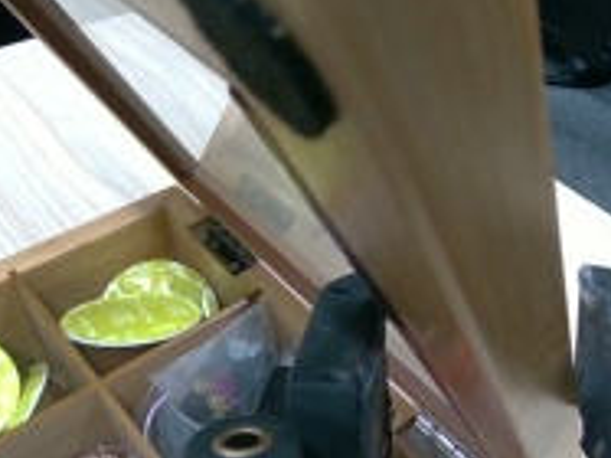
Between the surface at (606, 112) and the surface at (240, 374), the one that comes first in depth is the surface at (240, 374).
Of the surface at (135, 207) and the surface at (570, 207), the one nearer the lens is the surface at (135, 207).
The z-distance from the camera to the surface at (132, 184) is 462 millimetres.
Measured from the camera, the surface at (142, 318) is 292 millimetres away.
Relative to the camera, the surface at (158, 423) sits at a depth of 254 millimetres.
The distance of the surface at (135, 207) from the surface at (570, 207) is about 269 millimetres.
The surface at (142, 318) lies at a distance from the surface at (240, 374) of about 49 millimetres.
